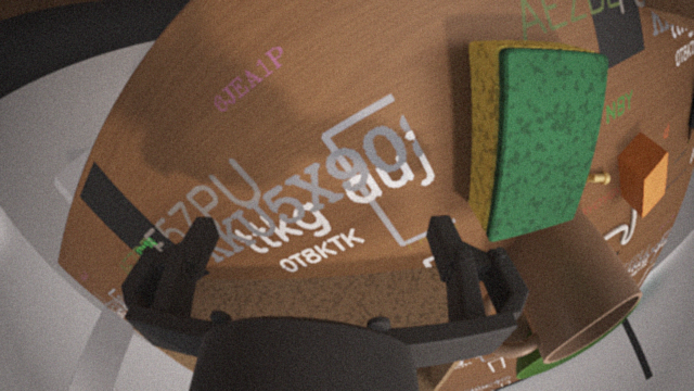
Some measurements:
Length of the straight line joining the sponge near (531,131) and the bolt near (599,177)?
A. 11 cm
B. 8 cm
A
If I'm looking through this camera, how far away is the sponge near (531,131)?
A. 3 cm
B. 8 cm
C. 2 cm
D. 5 cm
B
Find the depth of the bolt near (599,177).
A. 12 cm
B. 24 cm
A
How far apart are the mug near (568,288) and the block near (639,173) in real space, point to point?
A. 10 cm
B. 5 cm
A
What's the range from the camera to the mug near (568,288)?
A. 41 cm
B. 5 cm
C. 11 cm
D. 21 cm
C
